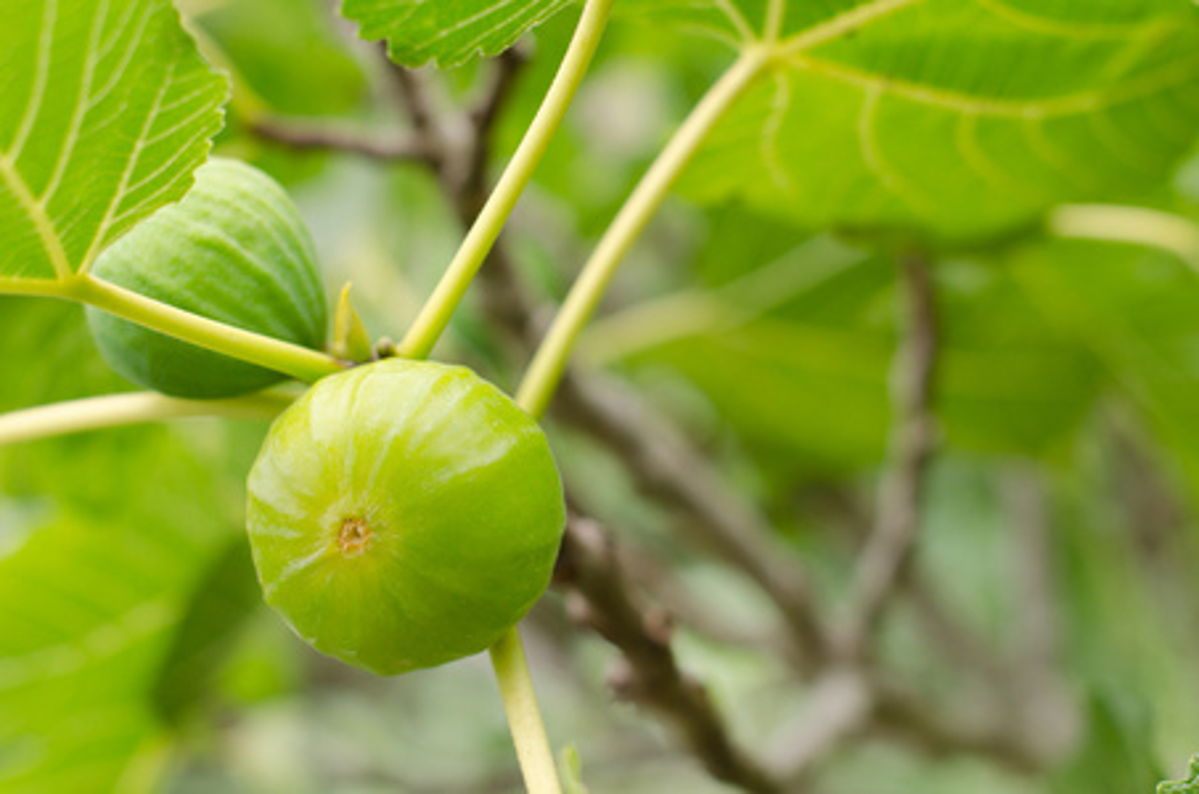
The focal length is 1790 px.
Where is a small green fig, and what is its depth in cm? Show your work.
Pixel: (403, 514)
Edges: (258, 570), (551, 461)
Size in pixels = sqrt((551 - 258)**2 + (570 - 461)**2) = 313 px
True size ~ 3.6 cm
Depth = focal length * true size / size in pixels = 1790 * 3.6 / 313 = 20.6 cm
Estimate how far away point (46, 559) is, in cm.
37.2
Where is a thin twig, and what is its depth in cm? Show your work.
Pixel: (901, 464)
Edges: (858, 655), (927, 268)
Size in pixels = sqrt((927 - 858)**2 + (655 - 268)**2) = 393 px
True size ~ 8.4 cm
Depth = focal length * true size / size in pixels = 1790 * 8.4 / 393 = 38.3 cm
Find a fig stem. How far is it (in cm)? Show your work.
Pixel: (633, 228)
Edges: (520, 403), (755, 46)
Size in pixels = sqrt((755 - 520)**2 + (403 - 46)**2) = 427 px
True size ~ 5.9 cm
Depth = focal length * true size / size in pixels = 1790 * 5.9 / 427 = 24.7 cm
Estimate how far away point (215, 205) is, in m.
0.232
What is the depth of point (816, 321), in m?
0.448
